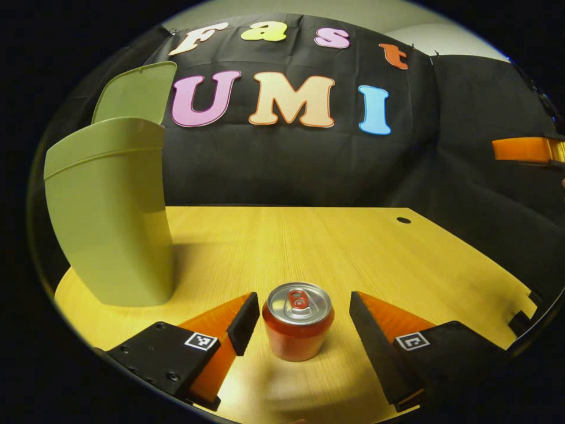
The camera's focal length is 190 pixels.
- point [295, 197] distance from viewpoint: 76 centimetres.
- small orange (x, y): Not in frame.
